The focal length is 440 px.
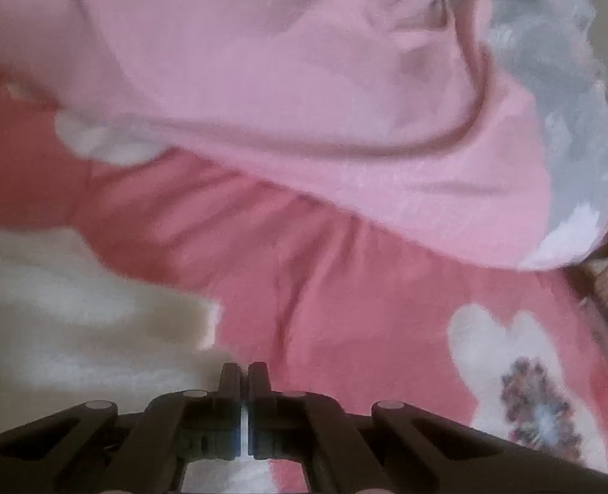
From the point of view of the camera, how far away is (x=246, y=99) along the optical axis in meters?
0.302

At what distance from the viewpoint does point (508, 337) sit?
381 millimetres

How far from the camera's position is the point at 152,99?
284mm

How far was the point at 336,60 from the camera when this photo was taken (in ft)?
1.059

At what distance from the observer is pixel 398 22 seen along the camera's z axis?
366mm

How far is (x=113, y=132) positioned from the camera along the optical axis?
28.8 cm

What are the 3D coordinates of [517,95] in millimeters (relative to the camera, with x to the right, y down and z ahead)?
(218, -151, 393)

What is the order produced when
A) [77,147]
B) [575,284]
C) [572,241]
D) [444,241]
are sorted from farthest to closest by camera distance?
[575,284]
[572,241]
[444,241]
[77,147]

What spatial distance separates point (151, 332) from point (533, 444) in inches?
12.00

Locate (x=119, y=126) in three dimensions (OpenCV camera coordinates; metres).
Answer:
(-0.128, -0.087, 0.287)

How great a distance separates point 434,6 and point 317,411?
0.451 meters

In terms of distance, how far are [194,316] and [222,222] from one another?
3.95 inches

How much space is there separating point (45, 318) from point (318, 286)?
17.3cm

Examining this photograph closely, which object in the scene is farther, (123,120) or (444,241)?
(444,241)

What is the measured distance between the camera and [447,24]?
39.6 cm

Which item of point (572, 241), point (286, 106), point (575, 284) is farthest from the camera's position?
point (575, 284)

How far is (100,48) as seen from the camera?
0.260 metres

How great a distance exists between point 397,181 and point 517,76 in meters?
0.217

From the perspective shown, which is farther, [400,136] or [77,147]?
[400,136]

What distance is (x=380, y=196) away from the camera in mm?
342

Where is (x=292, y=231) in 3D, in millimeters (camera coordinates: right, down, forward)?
(-8, -11, 309)

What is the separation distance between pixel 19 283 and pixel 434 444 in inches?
6.03

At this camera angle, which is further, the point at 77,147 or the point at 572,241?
the point at 572,241
